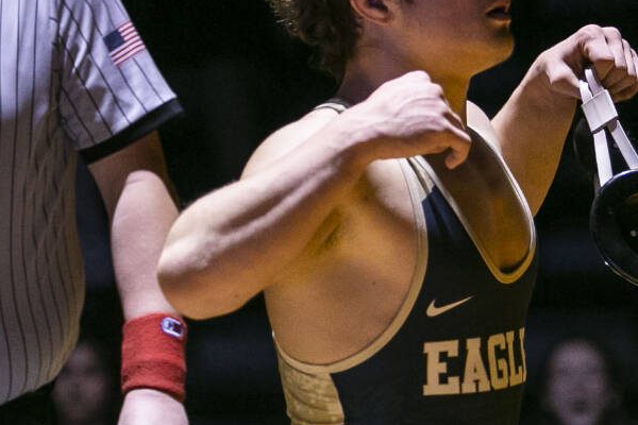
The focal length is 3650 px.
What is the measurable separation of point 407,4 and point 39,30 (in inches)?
23.4

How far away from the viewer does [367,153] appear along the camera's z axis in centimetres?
424

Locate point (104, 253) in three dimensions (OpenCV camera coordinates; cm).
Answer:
(-77, 15, 1316)

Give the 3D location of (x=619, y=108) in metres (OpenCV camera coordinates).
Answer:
(0.42, -0.15, 5.10)

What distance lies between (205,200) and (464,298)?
422mm

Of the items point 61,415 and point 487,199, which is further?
point 61,415

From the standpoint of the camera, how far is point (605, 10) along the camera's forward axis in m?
15.5

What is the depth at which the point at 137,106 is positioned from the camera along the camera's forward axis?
5.22 metres

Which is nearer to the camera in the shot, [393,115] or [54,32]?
[393,115]

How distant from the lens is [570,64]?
5158 millimetres

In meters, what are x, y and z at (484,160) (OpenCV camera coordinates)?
(0.22, -0.07, 4.93)

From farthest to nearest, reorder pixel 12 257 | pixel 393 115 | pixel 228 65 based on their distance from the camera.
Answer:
pixel 228 65, pixel 12 257, pixel 393 115

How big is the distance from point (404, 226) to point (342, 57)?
549 mm

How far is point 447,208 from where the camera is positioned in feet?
15.4

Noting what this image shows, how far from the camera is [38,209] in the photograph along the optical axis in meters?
5.17

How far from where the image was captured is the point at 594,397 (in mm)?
11280

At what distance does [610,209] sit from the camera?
461 cm

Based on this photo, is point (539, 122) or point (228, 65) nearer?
point (539, 122)

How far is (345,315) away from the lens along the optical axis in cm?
458

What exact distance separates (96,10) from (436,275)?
892 millimetres

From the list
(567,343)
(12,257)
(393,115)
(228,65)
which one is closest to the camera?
(393,115)

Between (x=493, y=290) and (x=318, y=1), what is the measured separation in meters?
0.56

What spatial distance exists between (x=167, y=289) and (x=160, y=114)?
906mm
